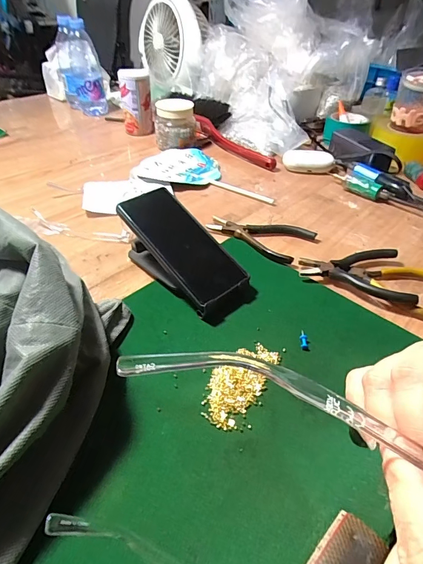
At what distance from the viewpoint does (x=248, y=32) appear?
0.850 meters

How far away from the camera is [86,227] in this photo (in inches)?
20.06

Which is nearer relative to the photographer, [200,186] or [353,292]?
[353,292]

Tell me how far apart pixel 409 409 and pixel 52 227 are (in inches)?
19.30

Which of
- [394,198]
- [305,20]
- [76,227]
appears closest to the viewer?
[76,227]

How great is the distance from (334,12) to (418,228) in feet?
2.226

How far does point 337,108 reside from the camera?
31.49 inches

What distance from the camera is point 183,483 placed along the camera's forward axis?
26.0cm

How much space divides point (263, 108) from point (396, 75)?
1.027ft

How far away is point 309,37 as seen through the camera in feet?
2.675

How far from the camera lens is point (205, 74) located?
83.4 centimetres

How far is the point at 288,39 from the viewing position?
795mm

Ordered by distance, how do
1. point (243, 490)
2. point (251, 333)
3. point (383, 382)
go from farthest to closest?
1. point (251, 333)
2. point (243, 490)
3. point (383, 382)

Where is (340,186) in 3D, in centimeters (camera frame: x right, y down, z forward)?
(22.6, -16.6, 62.0)

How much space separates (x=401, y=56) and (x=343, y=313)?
0.741 meters

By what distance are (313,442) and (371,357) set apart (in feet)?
0.350

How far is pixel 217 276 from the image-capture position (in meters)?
0.394

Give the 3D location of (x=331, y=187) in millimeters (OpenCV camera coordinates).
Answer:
(211, -167, 627)

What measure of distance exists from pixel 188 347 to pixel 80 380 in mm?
109

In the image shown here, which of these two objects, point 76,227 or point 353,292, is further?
point 76,227

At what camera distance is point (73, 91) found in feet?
2.954

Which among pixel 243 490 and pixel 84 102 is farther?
pixel 84 102

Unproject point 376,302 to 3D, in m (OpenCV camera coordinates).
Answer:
(0.188, 0.024, 0.404)
